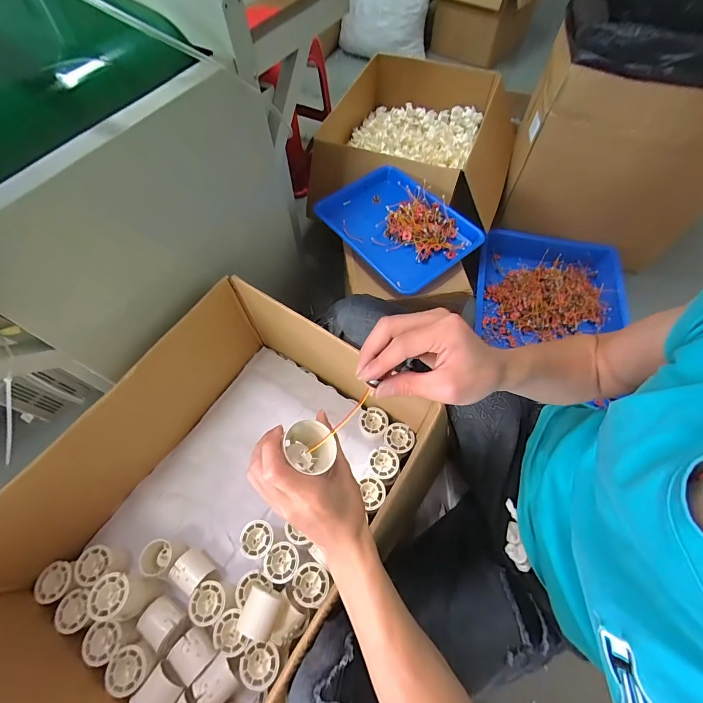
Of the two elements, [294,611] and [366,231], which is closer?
[294,611]

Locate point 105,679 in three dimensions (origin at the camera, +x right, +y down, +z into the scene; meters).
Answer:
(-0.343, 0.457, 0.475)

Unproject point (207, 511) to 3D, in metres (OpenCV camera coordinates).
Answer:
(-0.259, 0.287, 0.613)

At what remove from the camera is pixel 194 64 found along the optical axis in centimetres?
46.2

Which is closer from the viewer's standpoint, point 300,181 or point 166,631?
point 166,631

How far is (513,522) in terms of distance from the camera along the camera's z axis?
0.468m

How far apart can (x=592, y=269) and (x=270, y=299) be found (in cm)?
103.9

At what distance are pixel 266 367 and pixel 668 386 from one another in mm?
656

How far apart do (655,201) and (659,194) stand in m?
0.020

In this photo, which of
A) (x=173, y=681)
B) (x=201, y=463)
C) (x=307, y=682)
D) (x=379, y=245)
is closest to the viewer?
(x=307, y=682)

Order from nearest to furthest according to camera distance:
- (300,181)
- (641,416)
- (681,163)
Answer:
(641,416)
(681,163)
(300,181)

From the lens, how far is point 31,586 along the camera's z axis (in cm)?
52.1

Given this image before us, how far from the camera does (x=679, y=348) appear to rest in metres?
0.255

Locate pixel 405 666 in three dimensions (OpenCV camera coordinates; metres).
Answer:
(0.046, 0.265, 0.287)

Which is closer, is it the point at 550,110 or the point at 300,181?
the point at 550,110

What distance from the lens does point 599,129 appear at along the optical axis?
0.819 meters

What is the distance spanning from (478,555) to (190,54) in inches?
31.13

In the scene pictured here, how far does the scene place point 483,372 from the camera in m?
0.279

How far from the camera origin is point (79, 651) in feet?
1.638

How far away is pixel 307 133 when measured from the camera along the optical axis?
4.823 ft

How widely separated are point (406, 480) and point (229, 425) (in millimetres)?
398

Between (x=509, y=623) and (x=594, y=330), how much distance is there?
2.824 ft

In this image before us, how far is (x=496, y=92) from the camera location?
3.307 ft
